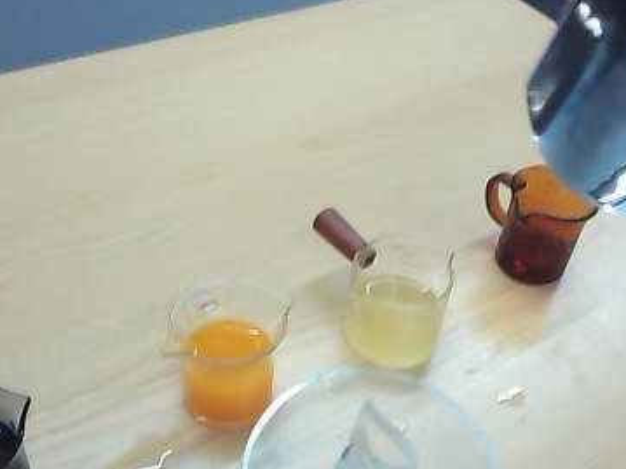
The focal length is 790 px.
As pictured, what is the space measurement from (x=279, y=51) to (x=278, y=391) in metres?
0.382

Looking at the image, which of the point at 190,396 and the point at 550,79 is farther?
the point at 190,396

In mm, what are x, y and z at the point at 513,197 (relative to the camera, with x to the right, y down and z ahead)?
(131, -24, 513)

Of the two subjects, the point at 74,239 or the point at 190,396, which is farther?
the point at 74,239

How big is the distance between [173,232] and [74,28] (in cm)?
150.6

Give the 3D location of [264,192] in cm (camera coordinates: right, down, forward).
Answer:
(-3.5, -3.0, 58.4)

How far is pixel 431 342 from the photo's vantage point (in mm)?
472

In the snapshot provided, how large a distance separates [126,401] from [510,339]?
0.236 metres

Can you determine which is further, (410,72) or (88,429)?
(410,72)

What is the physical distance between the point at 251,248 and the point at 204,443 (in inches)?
6.12

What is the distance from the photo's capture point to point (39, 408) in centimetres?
43.4

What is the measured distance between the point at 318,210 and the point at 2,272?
0.696ft

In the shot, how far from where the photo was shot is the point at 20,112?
2.076 ft

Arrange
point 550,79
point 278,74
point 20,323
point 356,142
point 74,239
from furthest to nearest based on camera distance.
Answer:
point 278,74
point 356,142
point 74,239
point 20,323
point 550,79

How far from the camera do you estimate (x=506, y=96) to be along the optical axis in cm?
71.1

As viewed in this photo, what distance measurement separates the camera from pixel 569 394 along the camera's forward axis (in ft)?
1.524

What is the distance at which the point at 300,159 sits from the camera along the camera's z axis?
61.8cm

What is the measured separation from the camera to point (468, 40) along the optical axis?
78.1 centimetres

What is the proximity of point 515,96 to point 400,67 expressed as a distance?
0.108 metres

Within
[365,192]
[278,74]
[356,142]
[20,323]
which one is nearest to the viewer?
[20,323]

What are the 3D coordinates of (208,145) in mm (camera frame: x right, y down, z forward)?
(-80, -68, 622)

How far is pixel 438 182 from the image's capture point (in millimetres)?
611

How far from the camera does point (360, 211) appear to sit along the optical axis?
1.892ft
